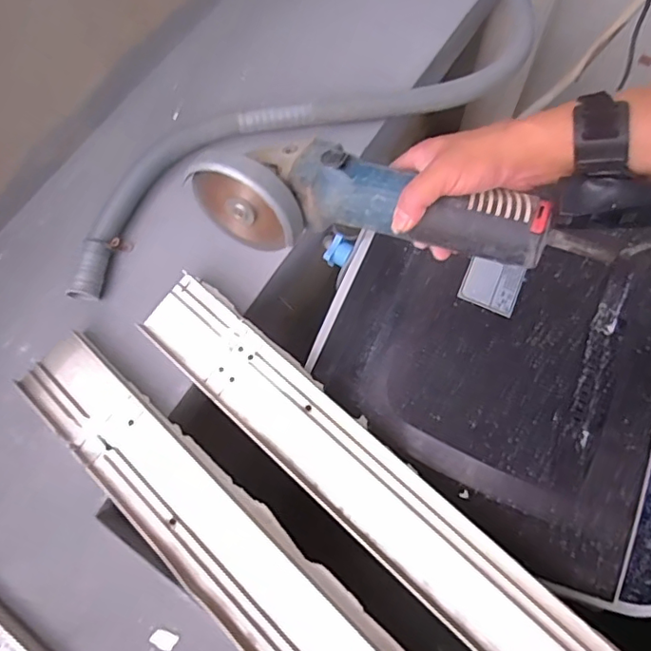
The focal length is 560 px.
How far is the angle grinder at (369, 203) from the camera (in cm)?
46.2
